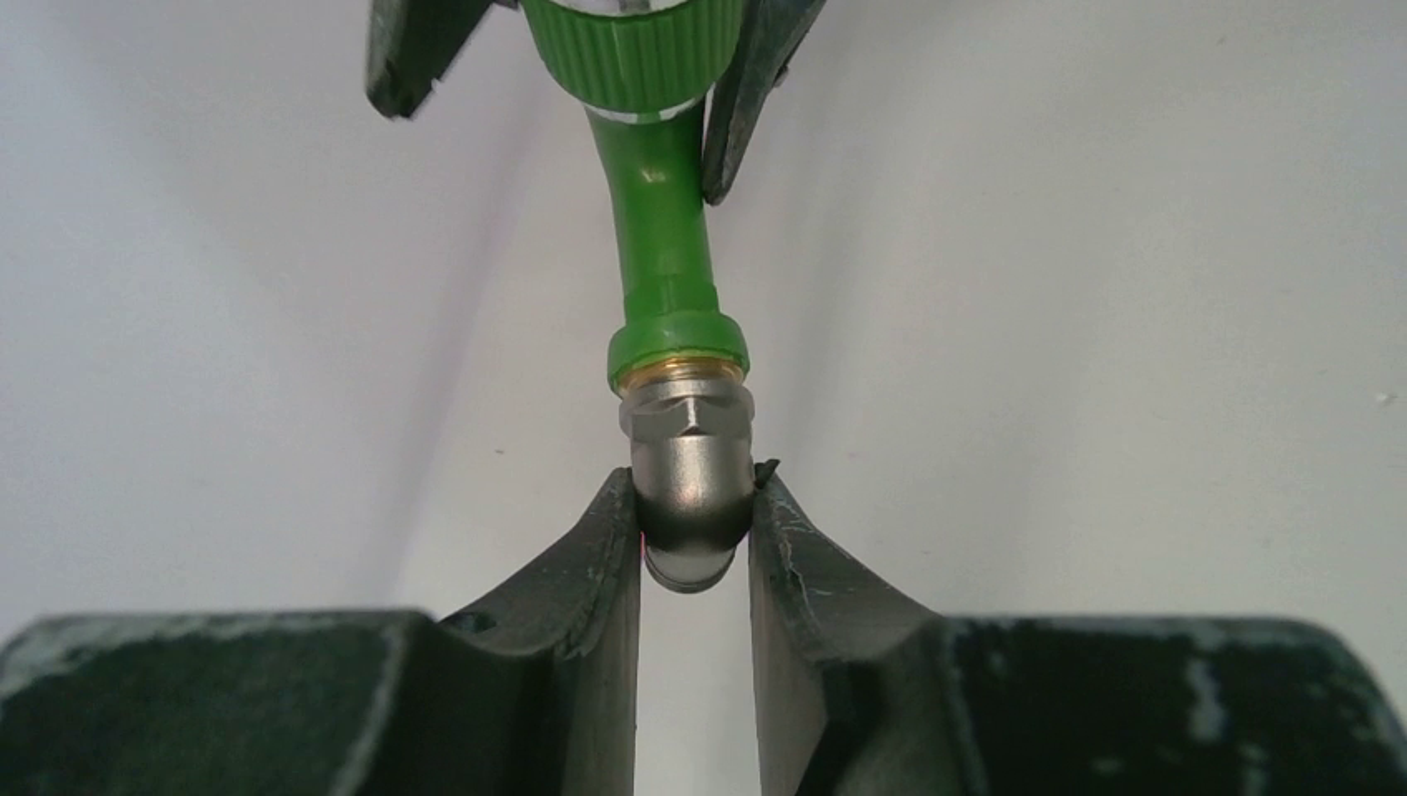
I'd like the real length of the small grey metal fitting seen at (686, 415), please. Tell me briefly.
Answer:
About 4.0cm, I think.
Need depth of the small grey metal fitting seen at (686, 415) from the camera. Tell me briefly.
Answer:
The depth is 13.0cm.
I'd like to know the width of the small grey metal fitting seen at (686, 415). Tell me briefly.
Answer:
I'd put it at 2.1cm.
